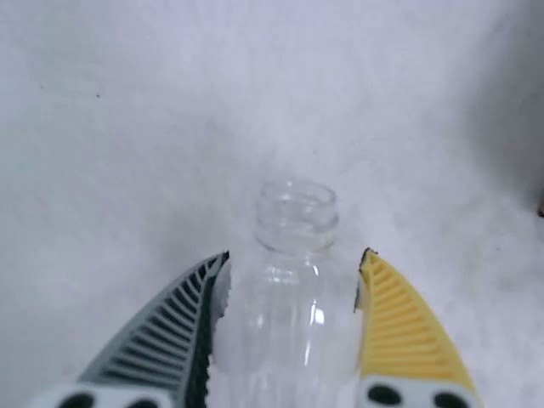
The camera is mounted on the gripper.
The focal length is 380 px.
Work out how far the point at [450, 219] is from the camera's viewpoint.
approximately 165 mm

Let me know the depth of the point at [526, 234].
approximately 165 mm

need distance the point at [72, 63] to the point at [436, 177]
approximately 165 mm

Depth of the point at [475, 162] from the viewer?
approximately 164 mm

